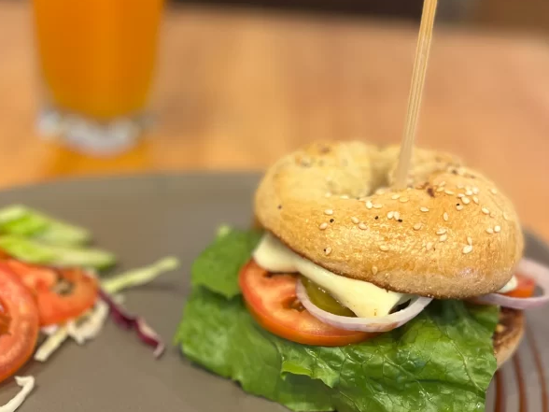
- the sesame seed bun near (393, 220) depth value: 36.3 centimeters
- the green leaf lettuce near (344, 376) camera distance: 35.7 centimeters
- range to the bagel sandwich near (366, 288): 36.0 centimeters
- lens-to-point at (114, 367) distance: 38.0 centimeters
- distance camera to the point at (114, 21): 56.7 centimeters
- the point at (0, 390) depth estimate: 36.0 centimeters
- the point at (354, 351) z distance from camera: 35.9 centimeters
